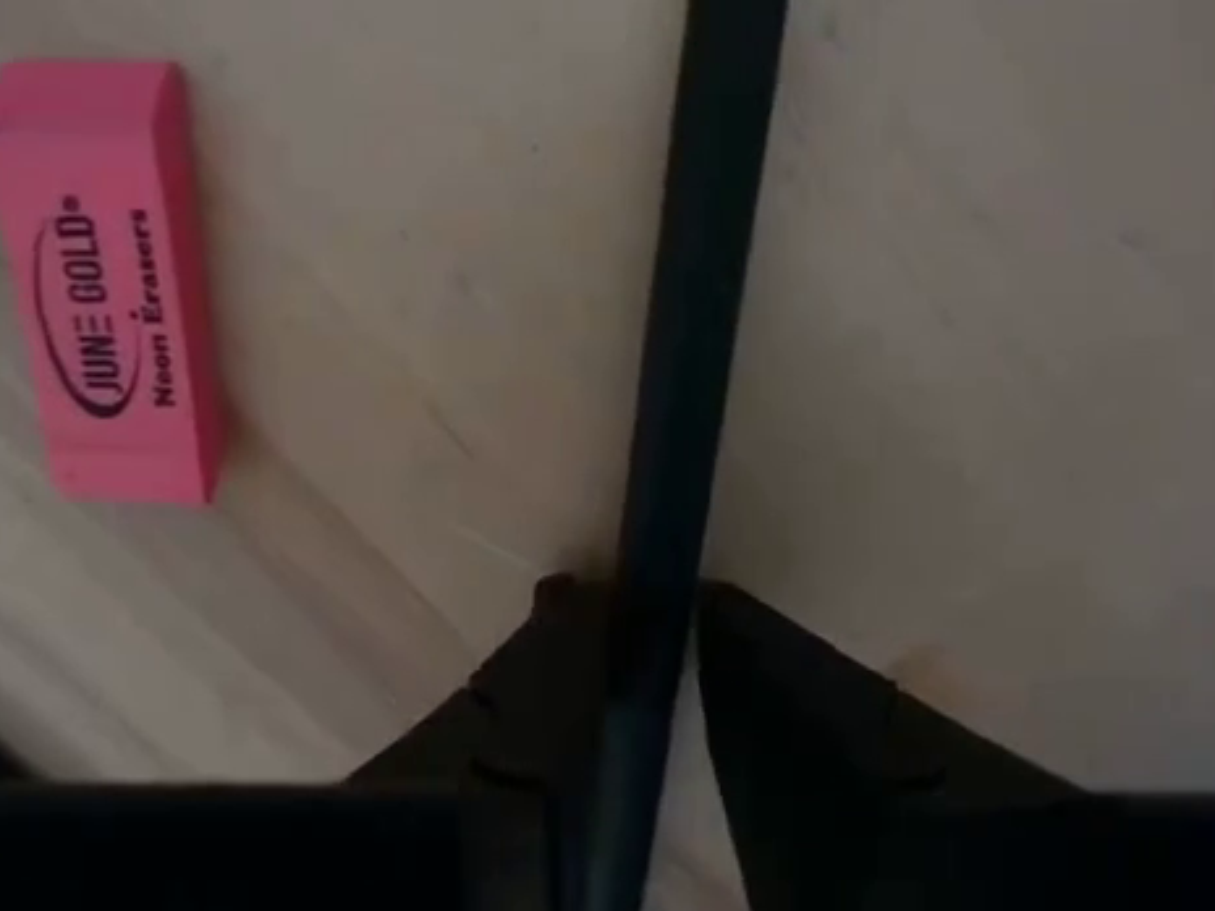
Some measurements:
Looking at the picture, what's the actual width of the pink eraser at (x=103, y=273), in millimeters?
19 millimeters
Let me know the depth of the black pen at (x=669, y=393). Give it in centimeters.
9.2 centimeters
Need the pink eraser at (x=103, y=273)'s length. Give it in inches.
1.8 inches
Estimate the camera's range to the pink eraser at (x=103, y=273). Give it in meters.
0.091 meters
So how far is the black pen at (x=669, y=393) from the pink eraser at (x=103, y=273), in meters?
0.062 meters
